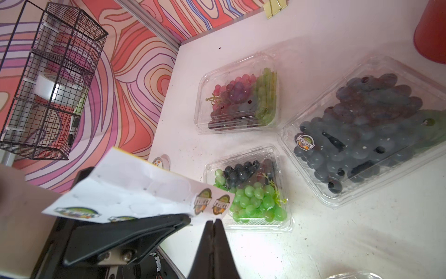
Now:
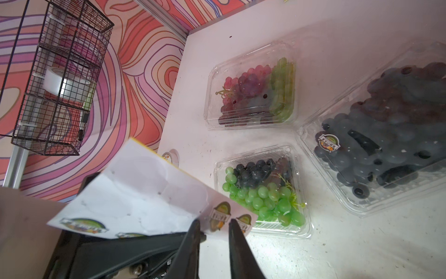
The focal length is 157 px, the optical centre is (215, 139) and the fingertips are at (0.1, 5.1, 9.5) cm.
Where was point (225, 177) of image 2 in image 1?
[214, 179]
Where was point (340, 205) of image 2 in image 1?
[317, 199]
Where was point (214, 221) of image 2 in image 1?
[197, 206]
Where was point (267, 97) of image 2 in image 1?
[252, 102]
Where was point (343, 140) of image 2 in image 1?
[317, 139]
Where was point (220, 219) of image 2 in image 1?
[203, 203]
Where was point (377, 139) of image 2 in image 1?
[344, 139]
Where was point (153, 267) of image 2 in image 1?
[142, 253]
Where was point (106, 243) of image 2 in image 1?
[99, 226]
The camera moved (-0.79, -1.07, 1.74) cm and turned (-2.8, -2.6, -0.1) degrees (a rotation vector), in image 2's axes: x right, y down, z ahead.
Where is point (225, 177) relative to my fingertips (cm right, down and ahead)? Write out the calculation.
Same point in image 1: (214, 179)
Lens distortion: small
Without the rotation = (214, 179) rotated by (2.8, 2.6, 0.1) degrees = (221, 171)
Disparity in y = 171 - 177 = -6 px, too small to triangulate
Depth by eye ≈ 34.4 cm
Right of the camera ≈ 2.1 cm
Down from the camera ≈ 7.9 cm
From the fingertips = (right, down, depth) - fingertips = (2.1, 7.9, 34.4) - (0.1, 5.1, 9.5) = (2.0, 2.8, 24.9) cm
Between the fingers? no
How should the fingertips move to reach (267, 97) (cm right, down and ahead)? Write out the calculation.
Same point in image 1: (252, 102)
Lens distortion: small
Without the rotation = (252, 102) rotated by (2.8, 2.6, 0.1) degrees = (260, 93)
Disparity in x = 260 - 267 = -7 px, too small to triangulate
Depth by eye ≈ 30.7 cm
Right of the camera ≈ 10.3 cm
Down from the camera ≈ -7.7 cm
From the fingertips = (right, down, depth) - fingertips = (10.3, -7.7, 30.7) - (0.1, 5.1, 9.5) = (10.2, -12.8, 21.2) cm
Between the fingers? no
